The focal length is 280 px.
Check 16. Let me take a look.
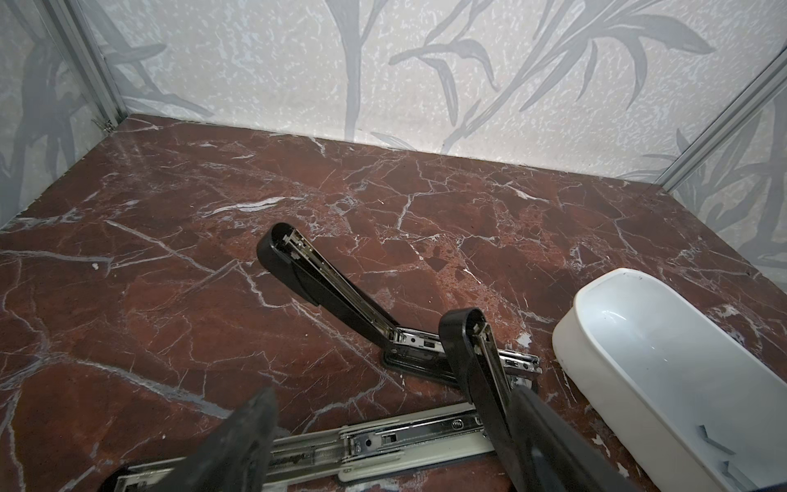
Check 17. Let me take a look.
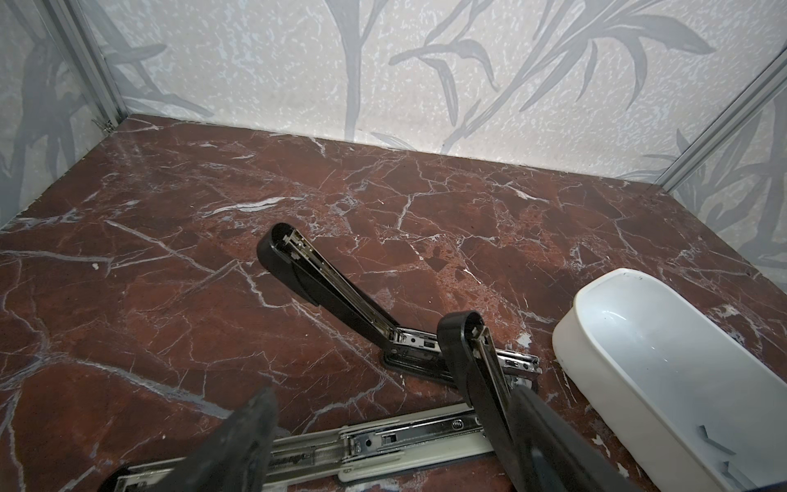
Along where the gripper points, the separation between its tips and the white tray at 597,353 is 12 centimetres.
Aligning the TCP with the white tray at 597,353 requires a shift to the right.
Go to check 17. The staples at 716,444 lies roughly 40 centimetres from the fingertips.
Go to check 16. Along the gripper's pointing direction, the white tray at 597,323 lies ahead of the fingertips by 21 centimetres.
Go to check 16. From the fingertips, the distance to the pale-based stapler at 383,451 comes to 14 centimetres.
